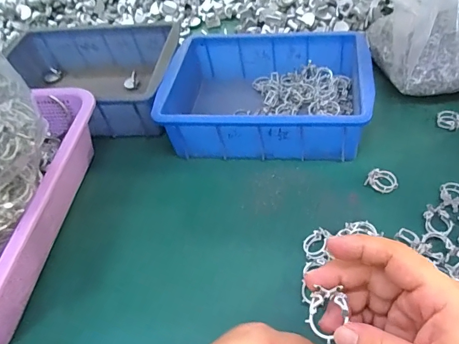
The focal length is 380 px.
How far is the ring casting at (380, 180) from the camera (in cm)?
41.8
